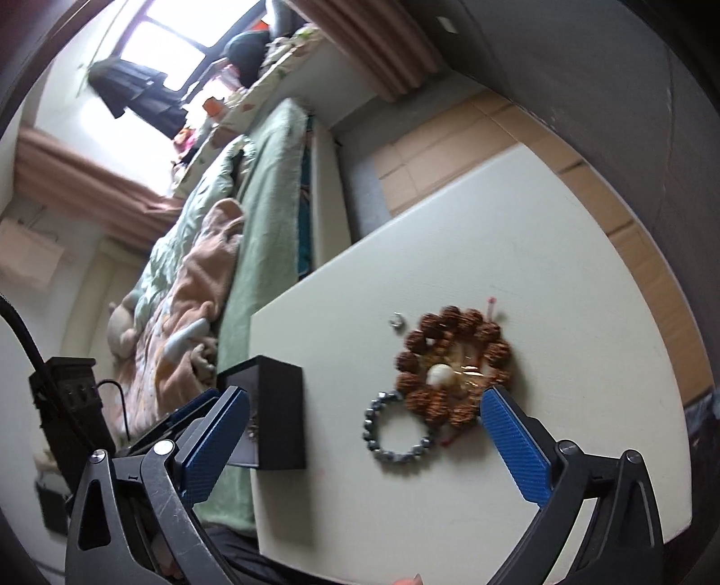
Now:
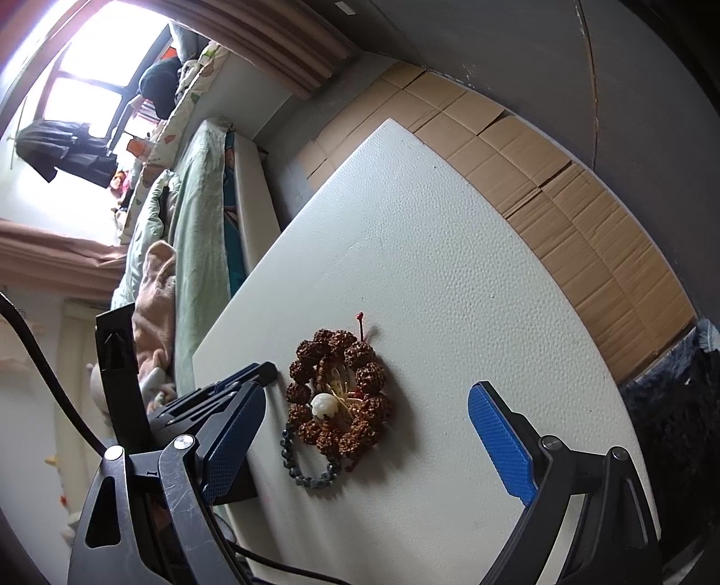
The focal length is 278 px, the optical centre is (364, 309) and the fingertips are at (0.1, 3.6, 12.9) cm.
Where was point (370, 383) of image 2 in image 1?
[500, 359]
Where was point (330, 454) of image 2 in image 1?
[433, 426]
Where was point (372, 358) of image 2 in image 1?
[500, 339]
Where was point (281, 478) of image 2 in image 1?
[349, 450]
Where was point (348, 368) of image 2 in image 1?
[471, 344]
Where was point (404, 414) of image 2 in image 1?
[519, 394]
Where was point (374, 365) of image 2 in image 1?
[503, 344]
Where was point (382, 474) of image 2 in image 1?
[482, 450]
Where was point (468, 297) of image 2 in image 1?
[587, 304]
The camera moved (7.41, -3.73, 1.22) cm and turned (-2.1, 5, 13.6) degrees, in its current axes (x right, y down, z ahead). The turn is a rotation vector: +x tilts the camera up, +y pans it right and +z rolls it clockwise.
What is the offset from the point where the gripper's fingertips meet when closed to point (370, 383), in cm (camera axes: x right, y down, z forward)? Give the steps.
Match in image 1: (500, 359)
Lens distortion: too large to triangulate
Estimated depth ≈ 15.5 cm
Right of the camera = (x − centre x) × depth ÷ focal length = (370 − 364) × 15.5 ÷ 278 = 0.3 cm
Down from the camera = (y − centre y) × depth ÷ focal length = (383 − 309) × 15.5 ÷ 278 = 4.1 cm
Offset = (right, down, depth) − fingertips = (0.3, 4.1, 15.5) − (0.1, 3.6, 12.9) = (0.2, 0.5, 2.6) cm
Would the fingertips close on that exact spot? no
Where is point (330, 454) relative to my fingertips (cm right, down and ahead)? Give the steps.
Match in image 1: (433, 426)
Lens distortion: too large to triangulate
Estimated depth ≈ 17.5 cm
Right of the camera ≈ -2.3 cm
Down from the camera ≈ 10.1 cm
Offset = (right, down, depth) − fingertips = (-2.3, 10.1, 17.5) − (0.1, 3.6, 12.9) = (-2.4, 6.5, 4.6) cm
Would the fingertips close on that exact spot? no
